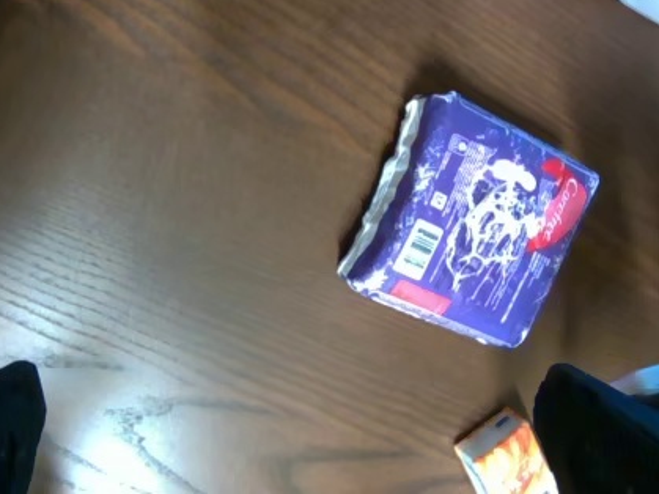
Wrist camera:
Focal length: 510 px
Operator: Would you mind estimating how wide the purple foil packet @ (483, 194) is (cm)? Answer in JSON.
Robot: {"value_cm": 12.4}
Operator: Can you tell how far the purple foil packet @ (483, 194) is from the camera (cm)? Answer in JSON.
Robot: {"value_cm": 30.0}
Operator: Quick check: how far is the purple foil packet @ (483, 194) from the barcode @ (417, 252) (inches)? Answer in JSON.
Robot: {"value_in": 2.1}
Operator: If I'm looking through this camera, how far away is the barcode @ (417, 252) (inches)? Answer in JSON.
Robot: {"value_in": 11.7}
